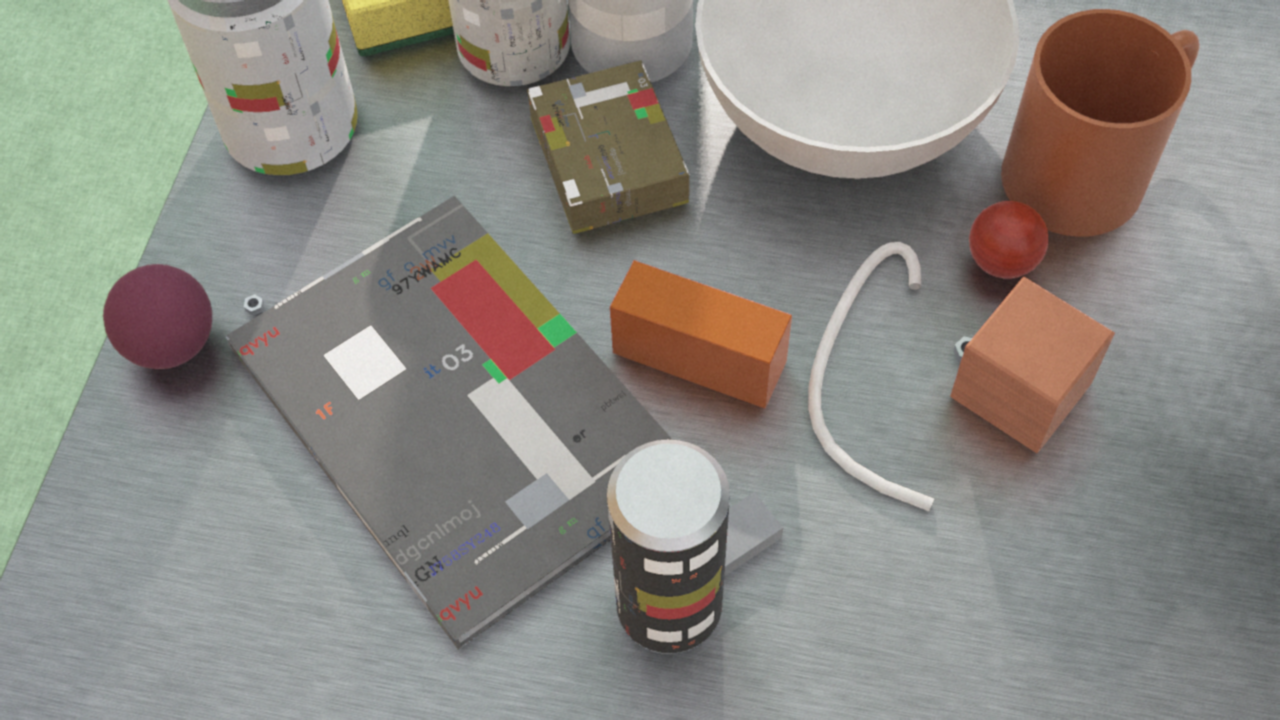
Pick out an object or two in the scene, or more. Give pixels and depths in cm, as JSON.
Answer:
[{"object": "block", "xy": [1030, 364], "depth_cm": 79.5}]

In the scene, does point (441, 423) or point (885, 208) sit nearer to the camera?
point (441, 423)

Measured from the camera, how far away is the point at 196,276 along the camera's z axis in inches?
35.34

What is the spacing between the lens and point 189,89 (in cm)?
200.1

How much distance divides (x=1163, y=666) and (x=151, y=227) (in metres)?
1.438

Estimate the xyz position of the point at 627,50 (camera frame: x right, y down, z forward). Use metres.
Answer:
(-0.007, -0.184, 0.936)

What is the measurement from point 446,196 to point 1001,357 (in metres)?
0.336

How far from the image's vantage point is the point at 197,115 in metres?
1.979

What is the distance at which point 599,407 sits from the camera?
2.736 feet

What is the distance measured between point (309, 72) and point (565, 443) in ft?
0.824

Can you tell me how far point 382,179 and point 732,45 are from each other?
0.731ft

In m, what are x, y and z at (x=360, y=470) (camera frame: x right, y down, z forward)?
(-0.145, 0.057, 0.818)

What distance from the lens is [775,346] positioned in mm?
810

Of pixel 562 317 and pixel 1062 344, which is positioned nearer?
pixel 1062 344

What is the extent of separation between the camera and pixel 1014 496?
0.818m

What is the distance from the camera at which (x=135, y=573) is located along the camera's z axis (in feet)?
2.643

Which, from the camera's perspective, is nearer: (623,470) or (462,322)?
(623,470)

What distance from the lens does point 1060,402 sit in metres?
0.785
